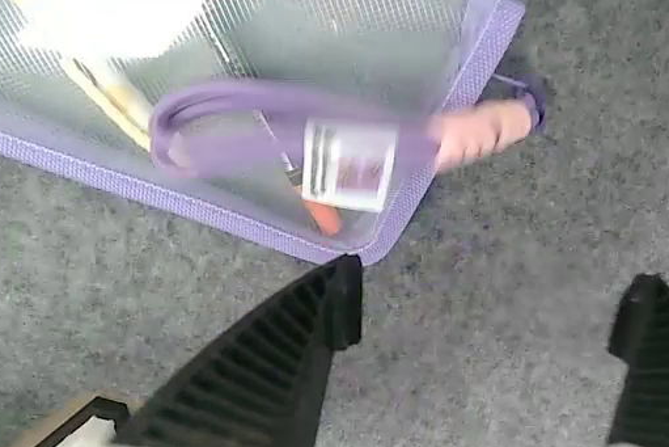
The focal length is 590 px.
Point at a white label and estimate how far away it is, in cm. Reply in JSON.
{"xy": [83, 15], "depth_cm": 21.3}
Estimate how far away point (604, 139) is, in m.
0.242
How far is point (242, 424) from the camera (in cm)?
8.5
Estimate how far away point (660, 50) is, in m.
0.233
